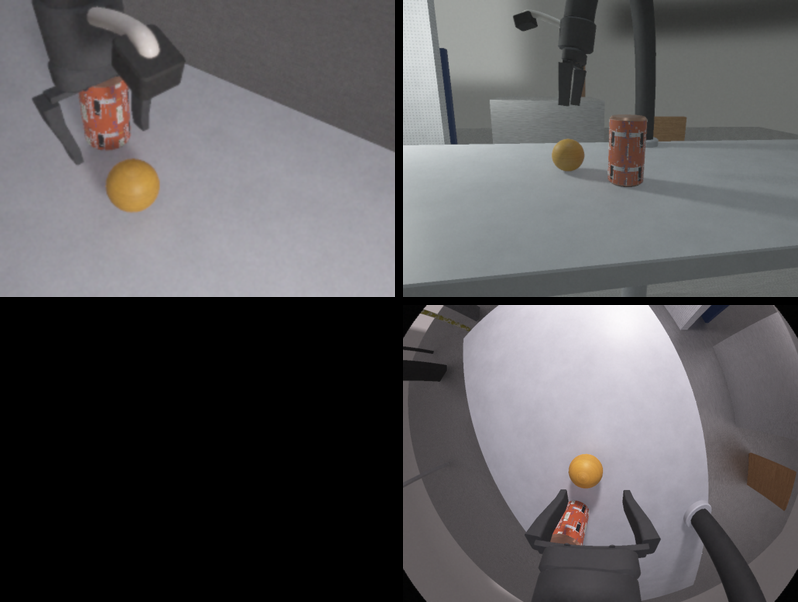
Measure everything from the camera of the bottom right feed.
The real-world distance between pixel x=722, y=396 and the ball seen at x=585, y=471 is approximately 119 cm.
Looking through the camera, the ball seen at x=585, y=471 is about 24 cm away.
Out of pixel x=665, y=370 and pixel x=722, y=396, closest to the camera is pixel x=665, y=370.
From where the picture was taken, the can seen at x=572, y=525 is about 24 cm away.
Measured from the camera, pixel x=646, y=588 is 45 cm away.
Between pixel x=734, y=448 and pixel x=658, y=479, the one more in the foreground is pixel x=658, y=479.
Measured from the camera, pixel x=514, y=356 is 25 cm away.
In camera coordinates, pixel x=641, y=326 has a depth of 22 cm.
